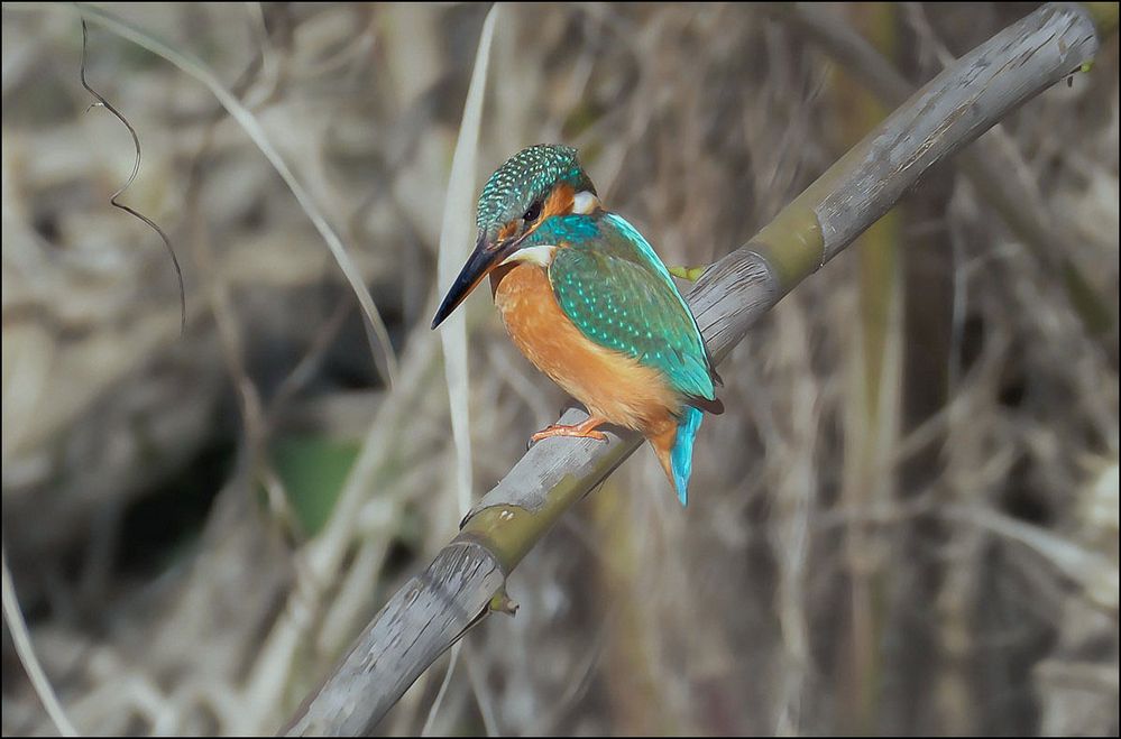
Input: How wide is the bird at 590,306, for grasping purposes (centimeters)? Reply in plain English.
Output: The true width of the bird at 590,306 is 5.4 cm.
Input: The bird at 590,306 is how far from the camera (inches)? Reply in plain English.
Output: The distance between the lens and the bird at 590,306 is 24.7 in.
